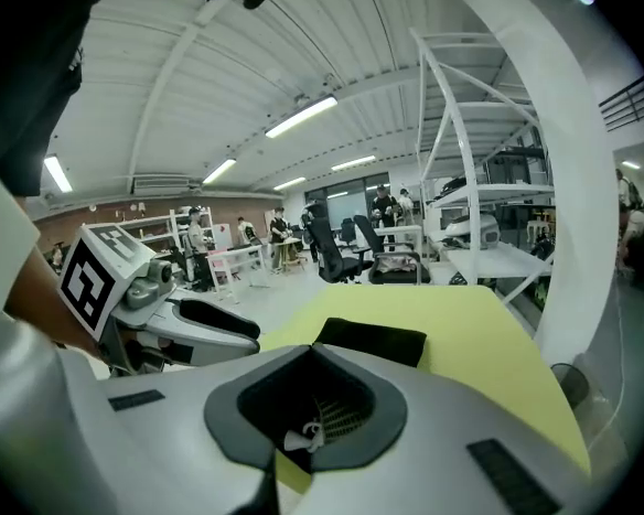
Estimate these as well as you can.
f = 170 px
### How far away does the spot at pixel (287, 254) sit from the point where this was shot? Reply in plain English.
Maybe 3.89 metres.

### How far away does the spot at pixel (464, 233) sit from the point where this was shot? Reply in plain English.
Maybe 1.04 metres.

### How far away does the spot at pixel (350, 136) sit from the point where this was shot? Reply in plain English.
Maybe 3.39 metres.

### How far away does the spot at pixel (373, 274) sit from the point where this was shot? Reply in plain English.
Maybe 1.39 metres.

### How far away does the spot at pixel (418, 320) sit from the point where this was shot? Reply in plain English.
Maybe 0.39 metres.

### How far away does the spot at pixel (237, 113) sit from the point where this was shot? Reply in plain English.
Maybe 1.93 metres.

### Work out how far the spot at pixel (438, 163) is from the camera's viewpoint. Reply in plain English.
It's 1.38 metres away.

### Can you estimate how far the spot at pixel (418, 320) is from the spot at pixel (438, 163)? Reply in plain English.
Roughly 1.74 metres in a straight line.

